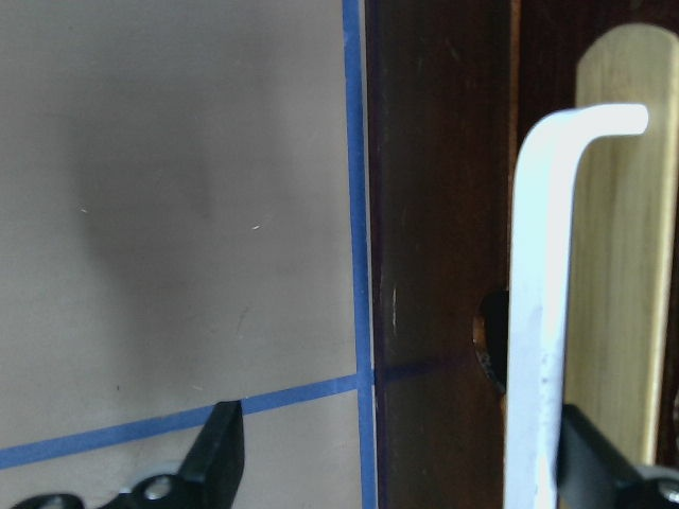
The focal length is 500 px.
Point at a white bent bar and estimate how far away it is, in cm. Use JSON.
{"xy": [553, 148], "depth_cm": 12.1}
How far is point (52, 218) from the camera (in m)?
0.23
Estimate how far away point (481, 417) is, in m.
0.22
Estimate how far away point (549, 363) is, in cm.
12.8
